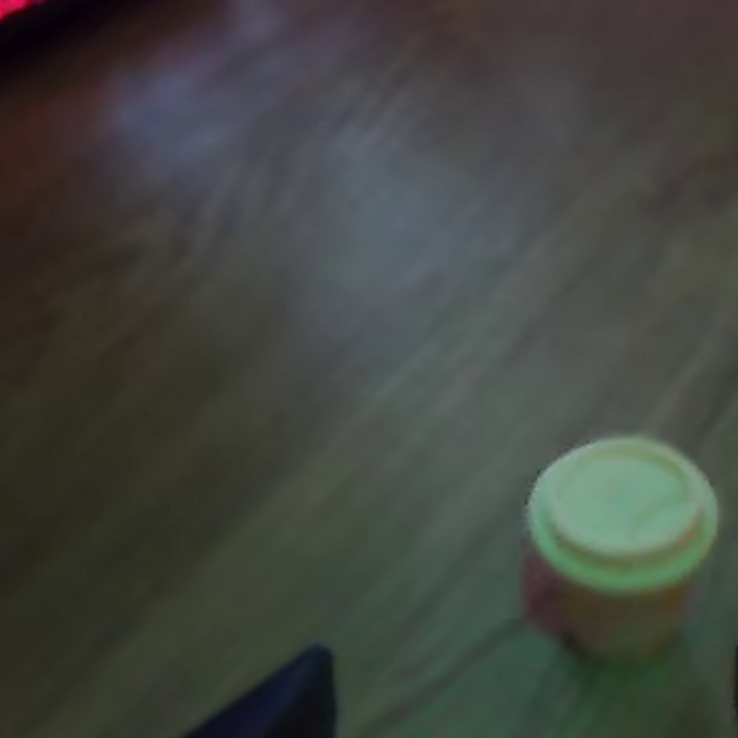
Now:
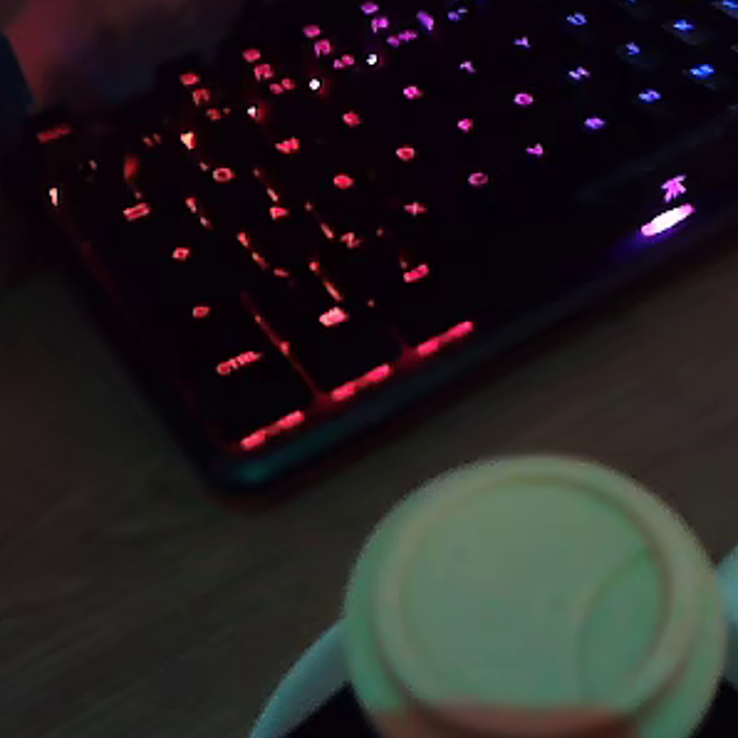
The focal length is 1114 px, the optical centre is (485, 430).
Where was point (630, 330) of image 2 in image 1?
out of view
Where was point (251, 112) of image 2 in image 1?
out of view
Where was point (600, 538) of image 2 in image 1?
moved
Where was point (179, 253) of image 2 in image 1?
out of view
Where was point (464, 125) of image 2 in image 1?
out of view
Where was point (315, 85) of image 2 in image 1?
out of view
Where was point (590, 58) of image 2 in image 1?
out of view
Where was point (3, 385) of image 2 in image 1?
out of view
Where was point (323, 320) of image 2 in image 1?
out of view
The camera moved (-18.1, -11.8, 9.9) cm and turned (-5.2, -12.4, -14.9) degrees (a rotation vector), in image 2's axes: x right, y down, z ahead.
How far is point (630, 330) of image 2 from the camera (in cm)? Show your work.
Same point in image 1: out of view, so can't triangulate
Depth by eye ≈ 30.3 cm
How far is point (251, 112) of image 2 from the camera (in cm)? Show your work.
Same point in image 1: out of view, so can't triangulate
Depth by eye ≈ 30.5 cm
